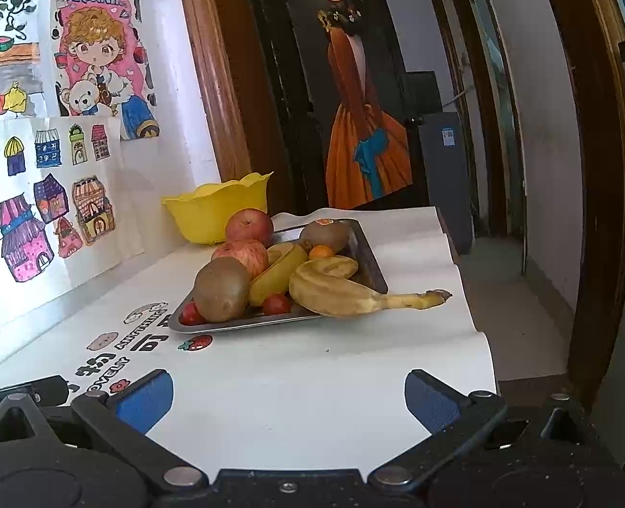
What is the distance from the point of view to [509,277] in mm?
1689

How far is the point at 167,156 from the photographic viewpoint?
697mm

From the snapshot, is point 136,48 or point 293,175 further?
point 293,175

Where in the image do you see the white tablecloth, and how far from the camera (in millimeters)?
(285, 387), 221 millimeters

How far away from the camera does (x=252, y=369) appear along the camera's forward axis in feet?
0.808

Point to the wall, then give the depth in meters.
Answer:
[176, 107], 0.729 meters

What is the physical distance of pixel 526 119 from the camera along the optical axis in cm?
131.4

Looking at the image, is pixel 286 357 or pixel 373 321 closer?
pixel 286 357

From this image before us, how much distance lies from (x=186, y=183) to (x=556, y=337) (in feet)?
4.500

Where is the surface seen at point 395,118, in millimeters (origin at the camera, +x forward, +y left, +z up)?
(1372, -341, 554)

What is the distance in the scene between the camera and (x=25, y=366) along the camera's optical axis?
29.1 centimetres

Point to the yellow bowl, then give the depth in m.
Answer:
(212, 214), 0.592 m

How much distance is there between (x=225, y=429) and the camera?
18.8cm

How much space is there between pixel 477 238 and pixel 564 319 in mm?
1216

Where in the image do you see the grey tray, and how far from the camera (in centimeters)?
[368, 262], 36.8 centimeters

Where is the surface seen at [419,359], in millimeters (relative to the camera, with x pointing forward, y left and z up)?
(224, -71, -68)

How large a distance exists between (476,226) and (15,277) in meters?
2.542

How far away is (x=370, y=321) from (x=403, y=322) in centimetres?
2.7

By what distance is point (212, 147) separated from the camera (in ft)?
2.471

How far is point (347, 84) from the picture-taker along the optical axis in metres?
1.130
